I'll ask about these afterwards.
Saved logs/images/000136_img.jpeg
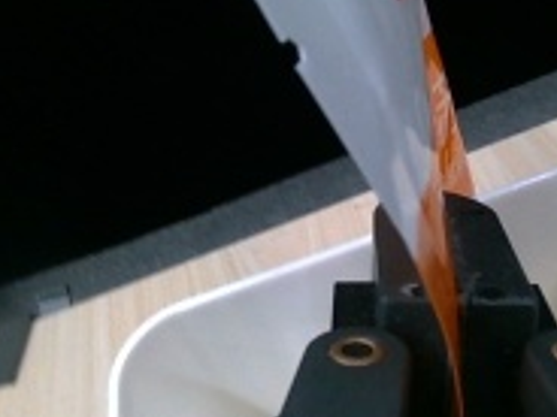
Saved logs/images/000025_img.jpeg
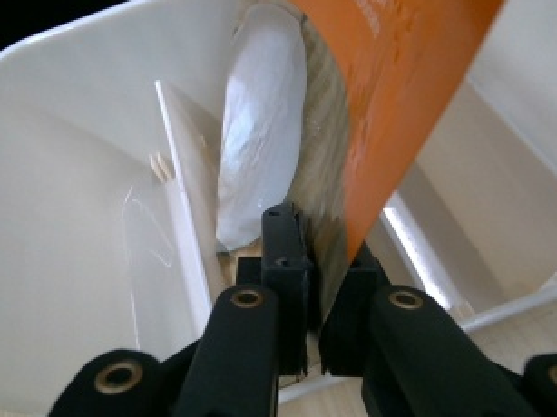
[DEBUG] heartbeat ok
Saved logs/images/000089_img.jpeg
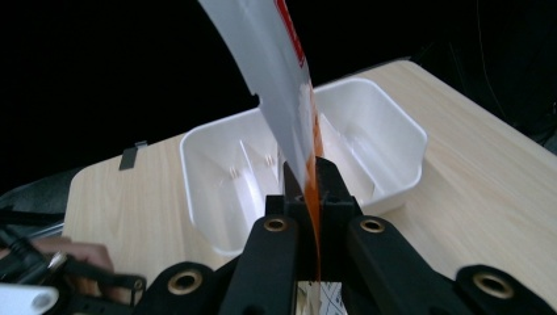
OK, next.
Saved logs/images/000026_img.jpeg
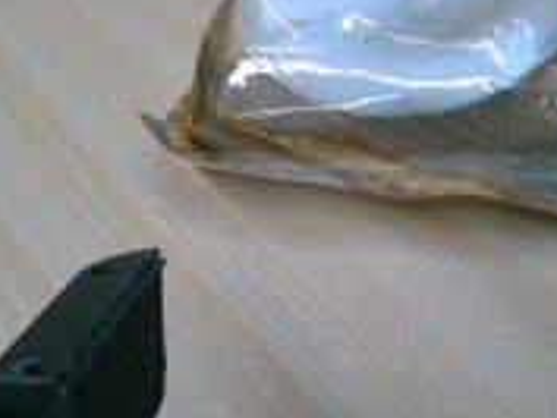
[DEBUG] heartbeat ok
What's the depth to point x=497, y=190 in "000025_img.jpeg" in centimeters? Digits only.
14.8
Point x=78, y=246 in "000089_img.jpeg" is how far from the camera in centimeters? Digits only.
22.5
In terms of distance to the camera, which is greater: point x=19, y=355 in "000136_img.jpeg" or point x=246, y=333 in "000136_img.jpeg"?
point x=19, y=355 in "000136_img.jpeg"
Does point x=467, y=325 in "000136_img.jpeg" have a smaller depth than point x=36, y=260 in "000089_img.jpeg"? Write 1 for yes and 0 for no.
1
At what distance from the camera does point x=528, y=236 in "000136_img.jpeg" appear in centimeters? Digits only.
23.6
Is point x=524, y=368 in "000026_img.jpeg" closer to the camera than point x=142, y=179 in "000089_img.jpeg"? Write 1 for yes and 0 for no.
1
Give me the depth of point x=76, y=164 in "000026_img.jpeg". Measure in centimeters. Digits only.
19.1
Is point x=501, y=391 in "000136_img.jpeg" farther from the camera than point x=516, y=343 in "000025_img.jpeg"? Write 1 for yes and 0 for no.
0
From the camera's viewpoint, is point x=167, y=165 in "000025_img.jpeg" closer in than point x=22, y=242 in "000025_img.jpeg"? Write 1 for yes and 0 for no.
0
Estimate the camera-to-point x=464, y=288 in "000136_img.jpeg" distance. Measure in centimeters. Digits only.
7.8
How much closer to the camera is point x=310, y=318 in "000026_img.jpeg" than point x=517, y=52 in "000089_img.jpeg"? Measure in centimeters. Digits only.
90.2
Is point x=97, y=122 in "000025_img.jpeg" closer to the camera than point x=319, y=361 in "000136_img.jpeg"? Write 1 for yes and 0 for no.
0
